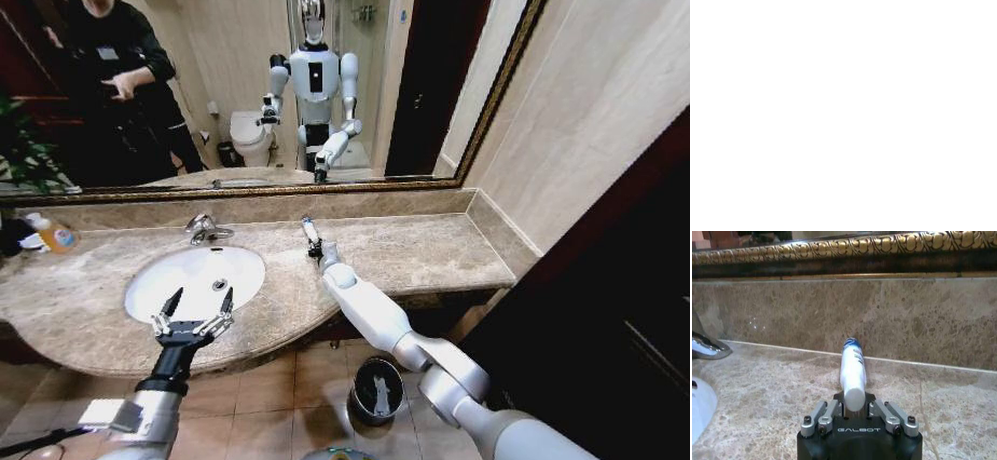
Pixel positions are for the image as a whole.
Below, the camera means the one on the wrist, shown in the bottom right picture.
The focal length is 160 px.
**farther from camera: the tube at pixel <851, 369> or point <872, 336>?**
point <872, 336>

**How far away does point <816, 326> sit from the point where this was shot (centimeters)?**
35.2 cm

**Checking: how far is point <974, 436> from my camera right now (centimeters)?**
18.2 cm

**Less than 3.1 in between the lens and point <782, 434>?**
no

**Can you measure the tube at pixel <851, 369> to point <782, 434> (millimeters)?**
108 mm

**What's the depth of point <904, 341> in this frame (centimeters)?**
30.5 cm

